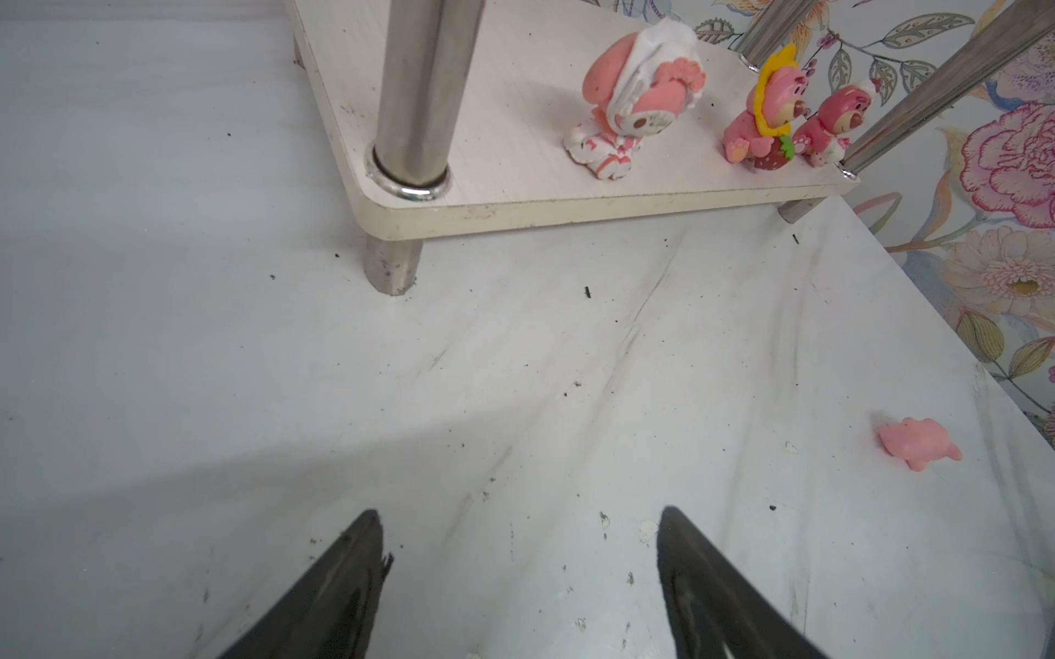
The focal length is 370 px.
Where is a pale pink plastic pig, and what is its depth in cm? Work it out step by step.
Position in the image: (914, 440)
Edge pixels: (913, 419), (926, 465)
Span in pixels = sqrt((926 - 913)^2 + (465 - 419)^2) = 48 px
True span: about 3.6 cm
Distance from the camera = focal length * true span / span in pixels = 370 * 3.6 / 48 = 27.8 cm
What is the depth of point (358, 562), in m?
0.080
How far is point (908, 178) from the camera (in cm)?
55.1
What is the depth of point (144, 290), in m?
0.143
